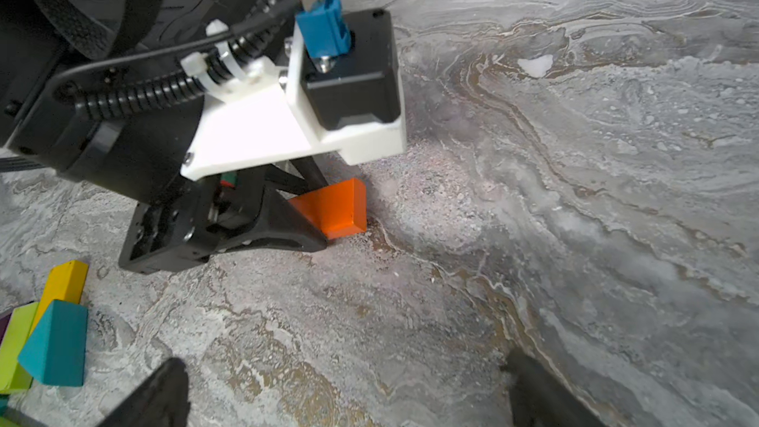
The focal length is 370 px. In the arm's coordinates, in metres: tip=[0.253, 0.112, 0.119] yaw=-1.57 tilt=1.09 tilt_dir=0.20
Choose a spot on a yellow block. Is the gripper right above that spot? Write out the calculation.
Yellow block: pixel (65, 282)
Spot straight below the gripper: (434, 406)
Error right in the picture ≈ -0.293 m
Error up in the picture ≈ 0.085 m
Picture right, in the arm's axes = (cos(yaw), sin(yaw)) = (cos(-1.57), sin(-1.57)) = (0.001, -1.000)
Picture up, in the arm's axes = (-sin(yaw), cos(yaw)) = (1.000, 0.001)
Move = error right × picture right + error up × picture up = -0.293 × (0.001, -1.000) + 0.085 × (1.000, 0.001) = (0.085, 0.293) m
Goal = tip + move = (0.253, 0.112) + (0.085, 0.293) = (0.338, 0.405) m
Length of the move = √(0.085² + 0.293²) = 0.305 m
Lined up (within 0.02 m)? 0.305 ≥ 0.02, so no
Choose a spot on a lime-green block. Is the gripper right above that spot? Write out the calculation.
Lime-green block: pixel (6, 380)
Spot straight below the gripper: (434, 406)
Error right in the picture ≈ -0.316 m
Error up in the picture ≈ 0.018 m
Picture right, in the arm's axes = (cos(yaw), sin(yaw)) = (cos(-1.57), sin(-1.57)) = (0.001, -1.000)
Picture up, in the arm's axes = (-sin(yaw), cos(yaw)) = (1.000, 0.001)
Move = error right × picture right + error up × picture up = -0.316 × (0.001, -1.000) + 0.018 × (1.000, 0.001) = (0.018, 0.316) m
Goal = tip + move = (0.253, 0.112) + (0.018, 0.316) = (0.271, 0.428) m
Length of the move = √(0.018² + 0.316²) = 0.317 m
Lined up (within 0.02 m)? 0.317 ≥ 0.02, so no
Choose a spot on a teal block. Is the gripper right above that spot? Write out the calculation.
Teal block: pixel (54, 348)
Spot straight below the gripper: (434, 406)
Error right in the picture ≈ -0.262 m
Error up in the picture ≈ 0.034 m
Picture right, in the arm's axes = (cos(yaw), sin(yaw)) = (cos(-1.57), sin(-1.57)) = (0.001, -1.000)
Picture up, in the arm's axes = (-sin(yaw), cos(yaw)) = (1.000, 0.001)
Move = error right × picture right + error up × picture up = -0.262 × (0.001, -1.000) + 0.034 × (1.000, 0.001) = (0.034, 0.262) m
Goal = tip + move = (0.253, 0.112) + (0.034, 0.262) = (0.287, 0.374) m
Length of the move = √(0.034² + 0.262²) = 0.264 m
Lined up (within 0.02 m)? 0.264 ≥ 0.02, so no
